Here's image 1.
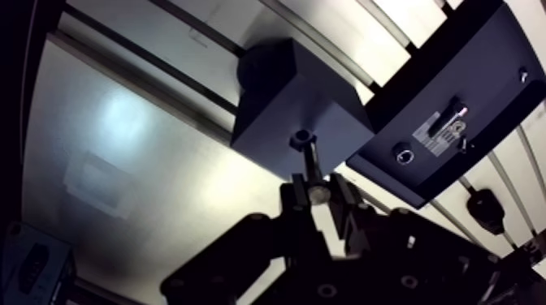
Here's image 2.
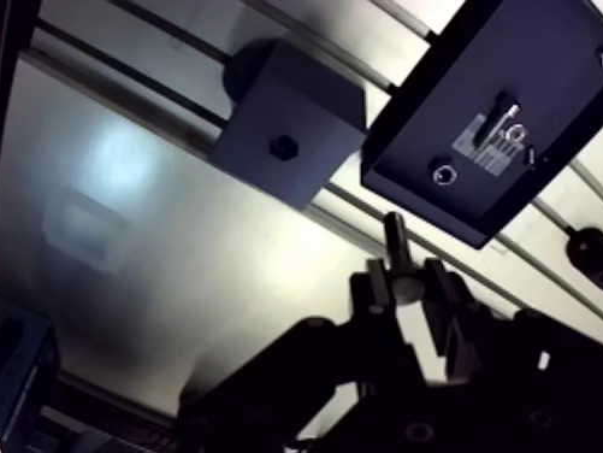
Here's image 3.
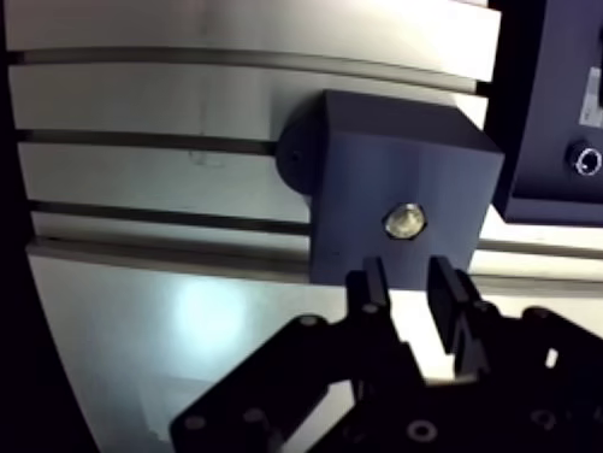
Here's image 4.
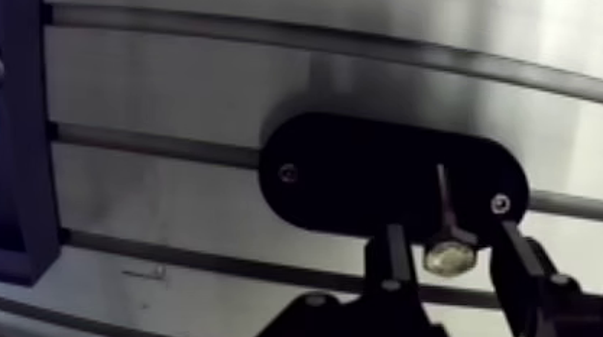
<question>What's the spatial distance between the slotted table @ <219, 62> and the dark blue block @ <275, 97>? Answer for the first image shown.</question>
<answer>0.084m</answer>
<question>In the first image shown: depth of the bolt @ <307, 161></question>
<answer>0.187m</answer>
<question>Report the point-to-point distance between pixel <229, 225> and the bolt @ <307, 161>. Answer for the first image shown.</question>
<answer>0.219m</answer>
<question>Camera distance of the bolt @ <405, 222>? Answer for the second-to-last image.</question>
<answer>0.194m</answer>
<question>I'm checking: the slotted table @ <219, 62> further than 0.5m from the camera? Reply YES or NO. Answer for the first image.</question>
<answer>NO</answer>
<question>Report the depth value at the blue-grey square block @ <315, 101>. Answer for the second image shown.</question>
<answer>0.267m</answer>
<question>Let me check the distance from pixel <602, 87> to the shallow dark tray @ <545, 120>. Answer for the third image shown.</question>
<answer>0.043m</answer>
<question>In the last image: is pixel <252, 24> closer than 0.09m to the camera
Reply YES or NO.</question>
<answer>NO</answer>
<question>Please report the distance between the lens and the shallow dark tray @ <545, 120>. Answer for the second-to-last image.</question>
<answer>0.231m</answer>
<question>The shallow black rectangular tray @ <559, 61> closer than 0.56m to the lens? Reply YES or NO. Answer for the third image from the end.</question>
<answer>YES</answer>
